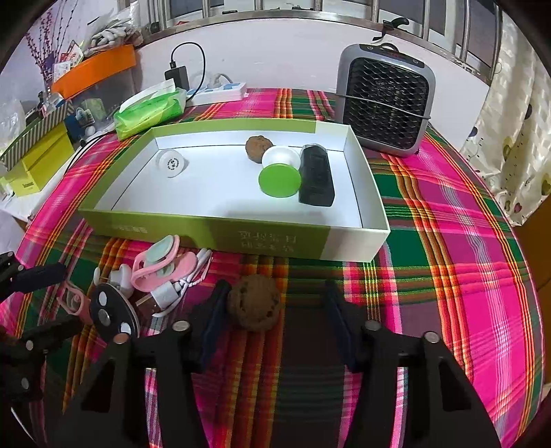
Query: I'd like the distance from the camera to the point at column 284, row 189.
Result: 16.7 centimeters
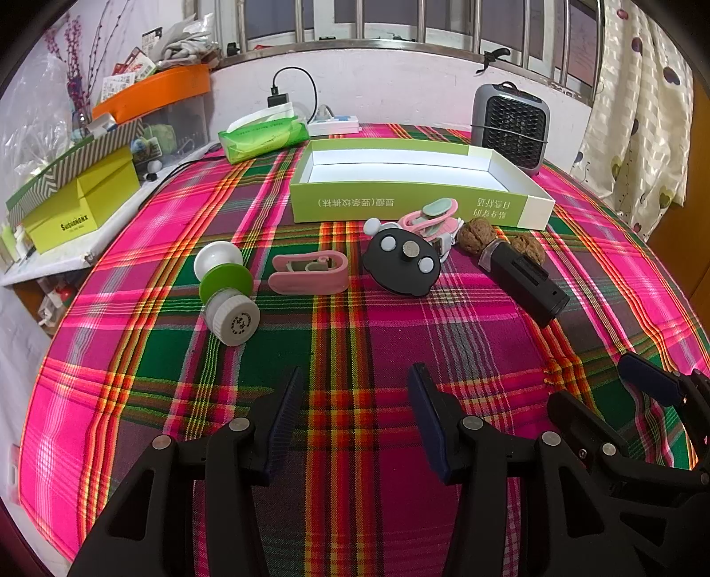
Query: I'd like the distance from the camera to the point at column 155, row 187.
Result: 35.1 centimeters
